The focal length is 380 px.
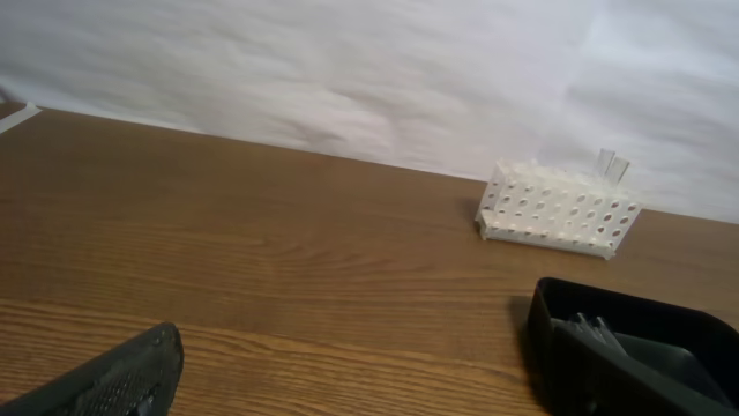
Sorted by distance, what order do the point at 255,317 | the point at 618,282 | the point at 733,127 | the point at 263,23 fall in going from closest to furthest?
the point at 255,317 < the point at 618,282 < the point at 263,23 < the point at 733,127

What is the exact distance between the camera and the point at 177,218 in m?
0.416

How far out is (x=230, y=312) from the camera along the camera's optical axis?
316 millimetres

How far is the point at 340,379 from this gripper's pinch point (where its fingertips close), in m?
0.205

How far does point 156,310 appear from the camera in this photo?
0.305 m

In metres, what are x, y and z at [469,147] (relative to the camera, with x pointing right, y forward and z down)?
(0.179, 0.621, -0.102)

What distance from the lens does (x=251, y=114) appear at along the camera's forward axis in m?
0.613

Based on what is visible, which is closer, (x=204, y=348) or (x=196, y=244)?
(x=204, y=348)

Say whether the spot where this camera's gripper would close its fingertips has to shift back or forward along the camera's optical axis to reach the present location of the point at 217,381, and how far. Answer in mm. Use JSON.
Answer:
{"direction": "forward", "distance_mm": 165}

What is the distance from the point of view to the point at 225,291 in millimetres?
335

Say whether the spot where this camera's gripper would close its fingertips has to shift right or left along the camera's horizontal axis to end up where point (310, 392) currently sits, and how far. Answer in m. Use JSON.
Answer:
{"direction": "left", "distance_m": 0.037}

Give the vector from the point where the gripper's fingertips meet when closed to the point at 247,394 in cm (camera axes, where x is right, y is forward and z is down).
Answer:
(-7.9, 16.1, 9.3)

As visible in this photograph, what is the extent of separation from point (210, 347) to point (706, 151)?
775mm

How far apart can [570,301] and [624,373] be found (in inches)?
13.09

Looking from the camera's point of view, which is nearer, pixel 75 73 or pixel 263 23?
pixel 263 23

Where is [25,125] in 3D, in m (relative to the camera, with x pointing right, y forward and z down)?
(-0.498, 0.551, -0.124)

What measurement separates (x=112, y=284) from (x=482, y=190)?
51.6cm

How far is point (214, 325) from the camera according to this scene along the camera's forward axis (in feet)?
0.994

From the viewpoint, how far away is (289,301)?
0.339 meters

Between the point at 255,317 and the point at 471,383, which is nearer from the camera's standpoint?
the point at 471,383

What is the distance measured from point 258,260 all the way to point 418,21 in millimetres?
403

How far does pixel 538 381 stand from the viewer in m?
0.307

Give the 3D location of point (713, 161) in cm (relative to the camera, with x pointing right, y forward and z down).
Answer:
(58.1, 61.2, -7.9)

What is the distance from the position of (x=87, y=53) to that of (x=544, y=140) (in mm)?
740

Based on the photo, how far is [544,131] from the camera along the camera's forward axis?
0.602 m

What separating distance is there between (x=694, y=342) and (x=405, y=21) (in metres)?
0.505

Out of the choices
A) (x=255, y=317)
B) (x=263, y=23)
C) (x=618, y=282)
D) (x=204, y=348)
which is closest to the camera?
(x=204, y=348)
